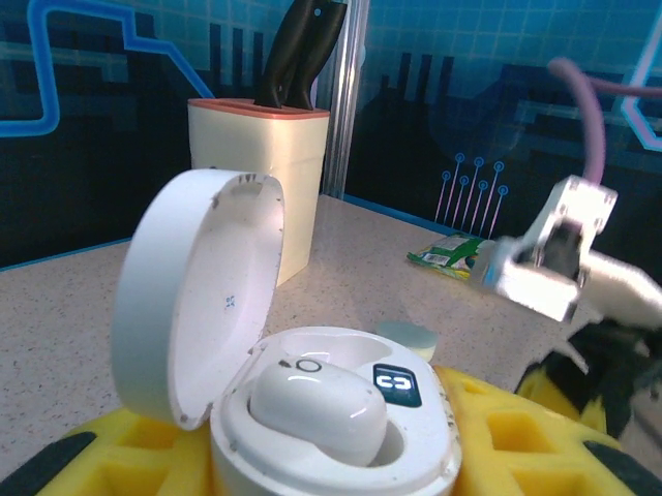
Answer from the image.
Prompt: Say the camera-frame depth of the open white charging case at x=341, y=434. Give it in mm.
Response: 54 millimeters

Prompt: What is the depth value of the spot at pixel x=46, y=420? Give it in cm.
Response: 28.0 centimeters

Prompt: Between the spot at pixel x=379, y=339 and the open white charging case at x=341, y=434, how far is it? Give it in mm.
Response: 39 millimeters

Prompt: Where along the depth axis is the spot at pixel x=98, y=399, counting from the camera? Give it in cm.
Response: 30.2 centimeters

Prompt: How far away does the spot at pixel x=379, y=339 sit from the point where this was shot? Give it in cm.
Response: 9.1 centimeters

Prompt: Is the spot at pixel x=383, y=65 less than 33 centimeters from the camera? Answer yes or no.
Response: No

